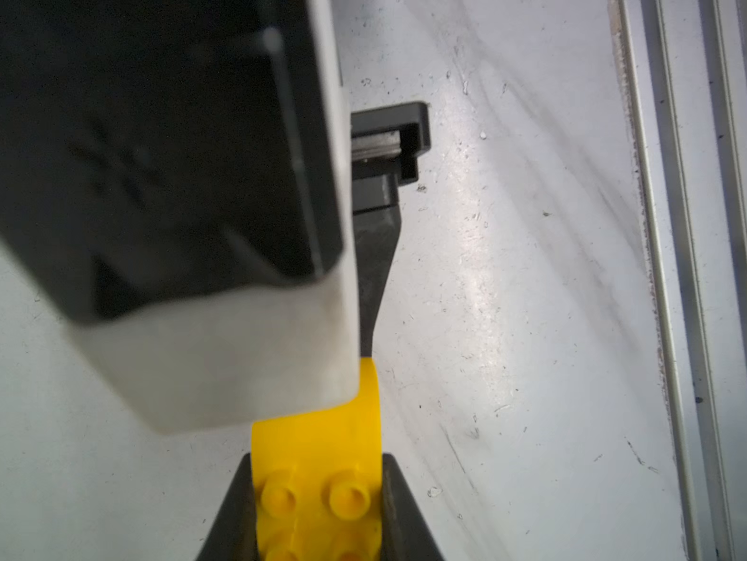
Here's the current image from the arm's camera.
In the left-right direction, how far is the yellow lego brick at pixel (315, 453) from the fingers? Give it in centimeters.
left: 0.3 centimeters
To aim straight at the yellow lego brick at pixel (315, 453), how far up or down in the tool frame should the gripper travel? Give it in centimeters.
up: 2.2 centimeters
